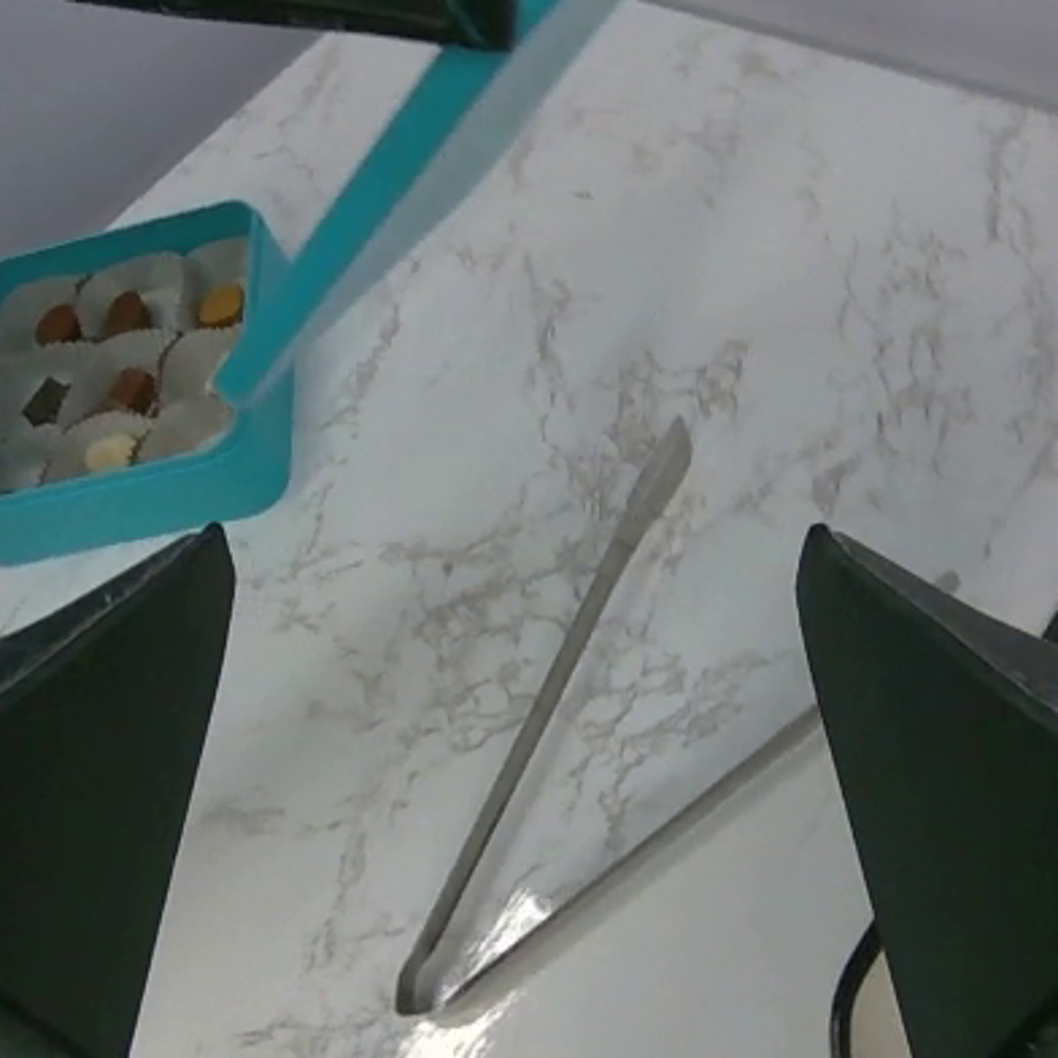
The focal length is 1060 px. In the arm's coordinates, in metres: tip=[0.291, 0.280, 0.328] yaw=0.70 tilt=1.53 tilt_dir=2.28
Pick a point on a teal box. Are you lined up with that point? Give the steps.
Teal box: at (465, 109)
Going straight down, the gripper lands at: (688, 974)
Offset right in the image ≈ -0.011 m
Offset up in the image ≈ 0.115 m
Image right, in the arm's axes = (cos(yaw), sin(yaw)) = (cos(0.70), sin(0.70)) = (0.765, 0.644)
Image up, in the arm's axes = (-sin(yaw), cos(yaw)) = (-0.644, 0.765)
Move = offset right · image right + offset up · image up = -0.011 · (0.765, 0.644) + 0.115 · (-0.644, 0.765) = (-0.082, 0.081) m
Goal = tip + move = (0.291, 0.280) + (-0.082, 0.081) = (0.209, 0.361) m
Distance to move = √((-0.082)² + 0.081²) = 0.115 m
Lined up (within 0.02 m)? 0.115 ≥ 0.02, so no
